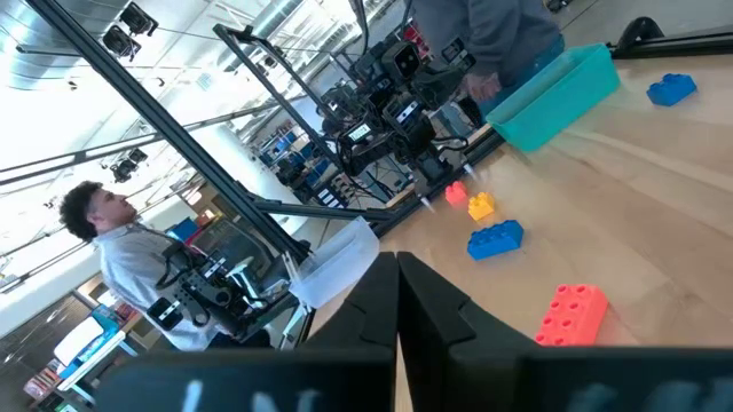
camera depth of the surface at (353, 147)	33.5 inches
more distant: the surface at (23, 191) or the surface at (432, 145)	the surface at (23, 191)
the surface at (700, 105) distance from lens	15.4 inches
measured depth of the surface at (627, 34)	23.7 inches
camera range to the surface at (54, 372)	112.8 inches
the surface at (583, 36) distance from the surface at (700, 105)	167.1 inches
